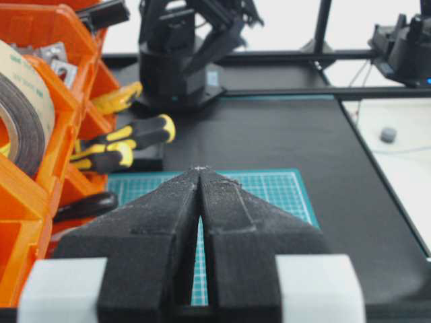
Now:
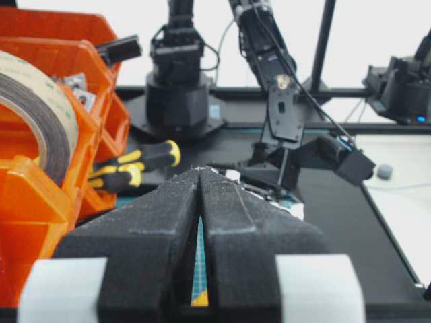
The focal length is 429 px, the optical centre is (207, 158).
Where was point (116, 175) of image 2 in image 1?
[105, 155]
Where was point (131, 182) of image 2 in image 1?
[122, 162]
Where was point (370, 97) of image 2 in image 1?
[377, 58]
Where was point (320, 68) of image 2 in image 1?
[324, 28]
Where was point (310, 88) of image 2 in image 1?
[313, 50]
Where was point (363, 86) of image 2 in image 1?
[369, 47]
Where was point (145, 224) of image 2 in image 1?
on the gripper
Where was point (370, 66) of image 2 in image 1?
[377, 26]
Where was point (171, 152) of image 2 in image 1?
[165, 127]
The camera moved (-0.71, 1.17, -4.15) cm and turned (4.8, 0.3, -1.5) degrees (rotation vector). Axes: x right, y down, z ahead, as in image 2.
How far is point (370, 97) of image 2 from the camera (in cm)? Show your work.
In image 1: (377, 58)
Lens distortion: small
Corrected for the turn = (377, 58) rotated by (-4.8, -0.3, 1.5) degrees = (374, 100)
Shift in x = 374 - 370 = 4 px, too small to triangulate
Depth by eye ≈ 94.0 cm
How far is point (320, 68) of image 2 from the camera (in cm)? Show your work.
In image 1: (324, 28)
Lens distortion: small
Corrected for the turn = (324, 28) rotated by (-4.8, -0.3, 1.5) degrees = (322, 69)
Shift in x = 322 - 320 = 2 px, too small to triangulate
Depth by eye ≈ 94.9 cm
